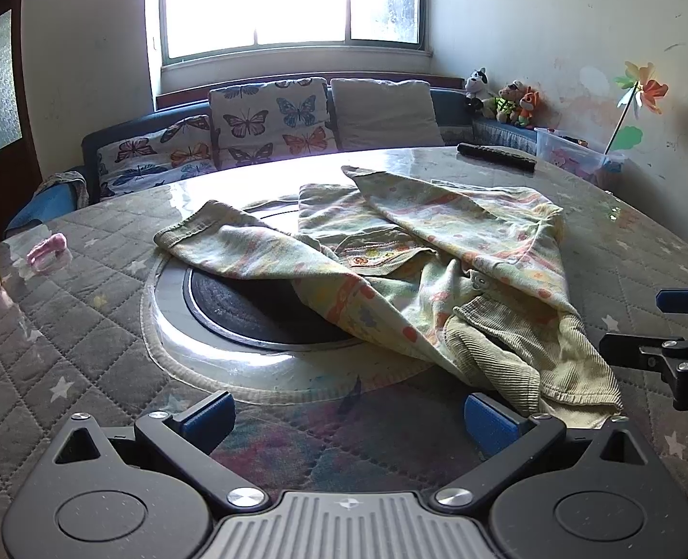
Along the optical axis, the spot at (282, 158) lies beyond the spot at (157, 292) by 139 centimeters.
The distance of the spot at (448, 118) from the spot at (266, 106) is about 110 centimeters.
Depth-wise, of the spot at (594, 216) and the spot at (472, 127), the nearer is the spot at (594, 216).
